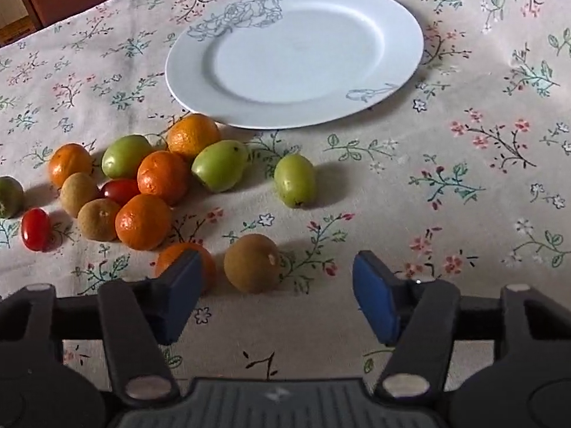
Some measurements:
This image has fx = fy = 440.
### Tell me which way the orange at 143,223 should move sideways to be centred in the frame.
right

### If the orange at 143,223 stays put, which way does the white plate at 297,53 go to reach it, right or left?
left

### Hey, quick question: would the brown fruit at 251,260 be narrow enough for the gripper if the fingers open to 60 mm? Answer yes or no.
Yes

### If the white plate at 297,53 stays put, does the flowery cloth at 554,149 need a nudge closer to the camera or farther from the camera to meet it?
farther

### Pick the brown fruit at 251,260 as your reference: is the orange at 143,223 to the left or to the right in the frame?
left

